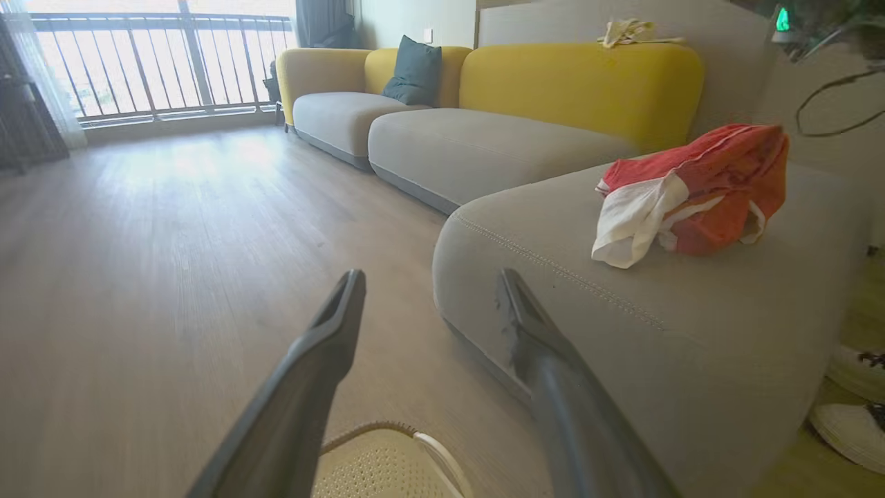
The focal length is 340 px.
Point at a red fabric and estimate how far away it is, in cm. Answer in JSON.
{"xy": [729, 164], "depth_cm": 40.2}
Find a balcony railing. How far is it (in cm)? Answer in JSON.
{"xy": [155, 66], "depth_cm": 256.3}
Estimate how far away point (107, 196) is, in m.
1.567
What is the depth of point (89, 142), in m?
2.417
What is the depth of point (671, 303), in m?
0.384
